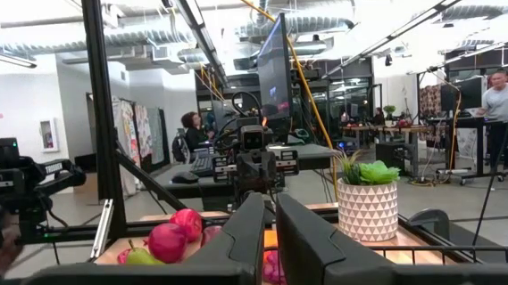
Prompt: In the wrist-mounted camera's frame, is an up or a down shift needed to point at the green pear?
Response: down

Prompt: What is the lateral distance, with direction, from the gripper tips to the green pear? Use centimeters. Roughly is fine. Leave out the unit. Positive means right.
Response: -18

Prompt: Tool tip moves 60cm along its heading. Still short of the green pear afterwards?
Response: no

